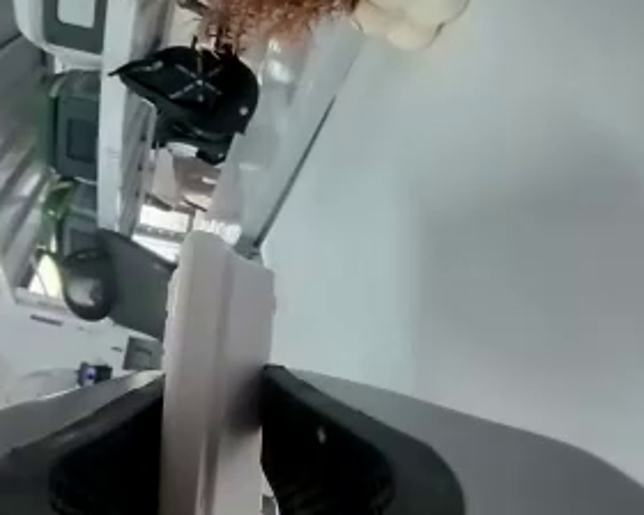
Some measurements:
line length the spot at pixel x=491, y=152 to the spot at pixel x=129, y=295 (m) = 0.91
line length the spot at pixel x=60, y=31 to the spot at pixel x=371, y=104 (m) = 0.63
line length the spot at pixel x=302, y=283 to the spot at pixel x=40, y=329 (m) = 4.43
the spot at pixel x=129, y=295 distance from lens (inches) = 34
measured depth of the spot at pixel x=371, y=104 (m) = 0.38
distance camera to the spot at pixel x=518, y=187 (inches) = 9
